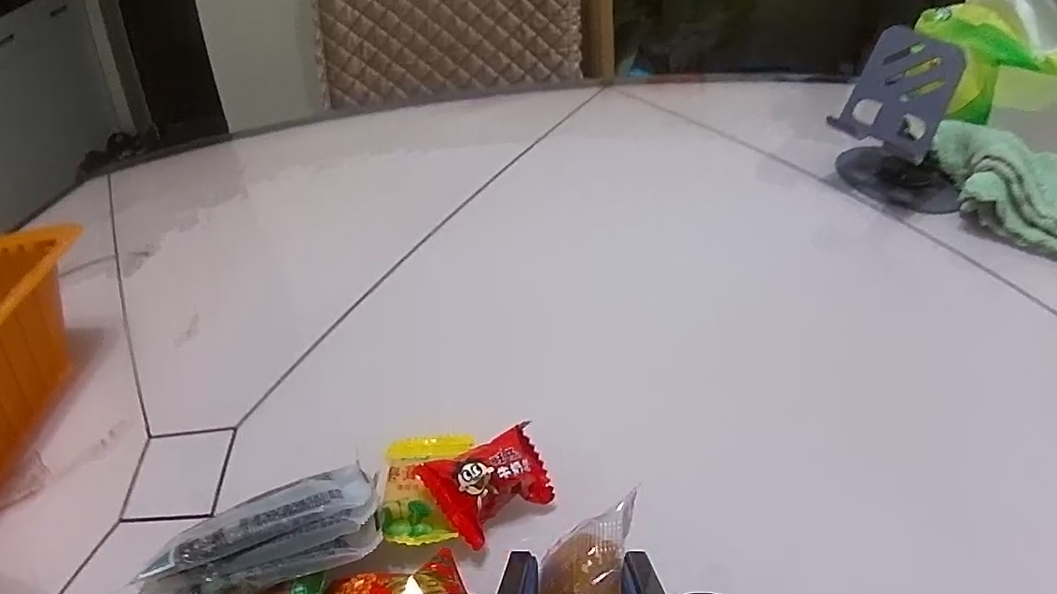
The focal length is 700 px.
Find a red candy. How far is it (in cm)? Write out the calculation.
Location: (477, 482)
Opposite edges: (441, 510), (544, 467)
Span in pixels = √((544 − 441)² + (510 − 467)²) = 112 px
Actual span ≈ 3.7 cm
Depth = focal length × actual span / span in pixels = 700 × 3.7 / 112 = 23.1 cm
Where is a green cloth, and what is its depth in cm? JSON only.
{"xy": [1026, 196], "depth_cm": 32.3}
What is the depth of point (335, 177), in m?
0.42
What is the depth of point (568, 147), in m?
0.43
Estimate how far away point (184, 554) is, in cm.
17.7
